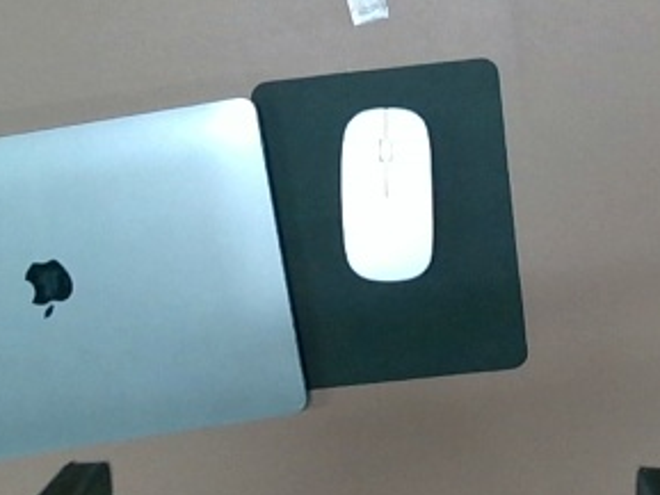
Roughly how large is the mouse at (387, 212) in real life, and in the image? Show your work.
True span ≈ 11.4 cm
Edges: (387, 108), (387, 281)
Span in pixels = 281 − 108 = 173 px
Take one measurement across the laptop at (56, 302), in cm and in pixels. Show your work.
True span ≈ 20.9 cm
Edges: (29, 132), (80, 443)
Span in pixels = √((80 − 29)² + (443 − 132)²) = 315 px
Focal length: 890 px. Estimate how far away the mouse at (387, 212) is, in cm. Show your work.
Distance from the camera = focal length × true span / span in pixels = 890 × 11.4 / 173 = 58.6 cm
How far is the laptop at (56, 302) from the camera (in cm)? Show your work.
Distance from the camera = focal length × true span / span in pixels = 890 × 20.9 / 315 = 59.1 cm
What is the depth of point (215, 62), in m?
0.582
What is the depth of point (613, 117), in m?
0.583
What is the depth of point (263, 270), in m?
0.578
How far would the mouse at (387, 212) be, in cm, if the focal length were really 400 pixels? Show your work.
Distance from the camera = focal length × true span / span in pixels = 400 × 11.4 / 173 = 26.4 cm
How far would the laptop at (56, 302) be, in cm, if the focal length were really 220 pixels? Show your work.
Distance from the camera = focal length × true span / span in pixels = 220 × 20.9 / 315 = 14.6 cm
